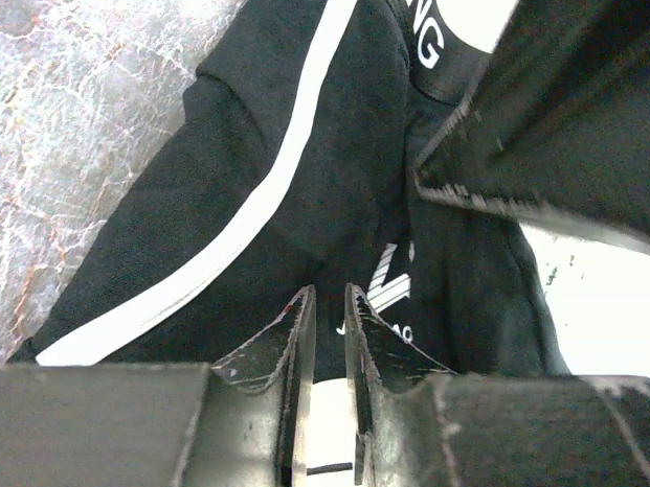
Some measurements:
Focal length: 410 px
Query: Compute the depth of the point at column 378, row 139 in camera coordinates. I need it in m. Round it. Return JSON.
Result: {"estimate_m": 0.16}
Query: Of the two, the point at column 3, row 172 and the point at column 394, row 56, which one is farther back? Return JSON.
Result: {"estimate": "point at column 394, row 56"}
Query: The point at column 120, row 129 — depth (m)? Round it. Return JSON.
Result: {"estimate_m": 0.11}
